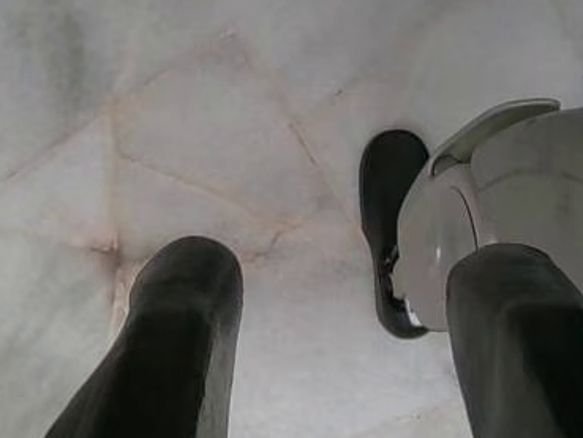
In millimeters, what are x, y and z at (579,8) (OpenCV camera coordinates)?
(252, -183, 562)

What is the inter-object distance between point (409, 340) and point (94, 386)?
556 millimetres

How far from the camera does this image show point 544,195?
0.197 metres

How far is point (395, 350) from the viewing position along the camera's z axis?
1.968 feet

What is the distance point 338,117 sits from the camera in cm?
58.4

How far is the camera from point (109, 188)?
1.988ft

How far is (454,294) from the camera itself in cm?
9.9

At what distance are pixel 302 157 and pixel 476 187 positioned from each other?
335 mm

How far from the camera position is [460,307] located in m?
0.096

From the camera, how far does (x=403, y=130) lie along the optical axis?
0.583 meters

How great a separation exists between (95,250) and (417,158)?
315 mm

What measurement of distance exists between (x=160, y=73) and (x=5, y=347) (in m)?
0.310

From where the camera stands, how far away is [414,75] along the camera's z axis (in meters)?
0.575

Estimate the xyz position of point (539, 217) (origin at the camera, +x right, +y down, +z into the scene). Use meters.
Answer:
(0.077, 0.000, 0.198)

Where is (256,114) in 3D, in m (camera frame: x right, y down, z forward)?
(-0.031, -0.094, 0.589)

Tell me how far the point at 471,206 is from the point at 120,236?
1.361 feet

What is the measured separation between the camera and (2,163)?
610 millimetres

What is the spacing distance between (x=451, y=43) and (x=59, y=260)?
16.40 inches
